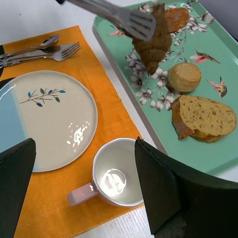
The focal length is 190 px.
To reach the pink ceramic mug at (x=115, y=181), the hand has to go right.
Along where the gripper points, the separation between its tips and the pink ceramic mug at (x=115, y=181) is 0.044 metres.
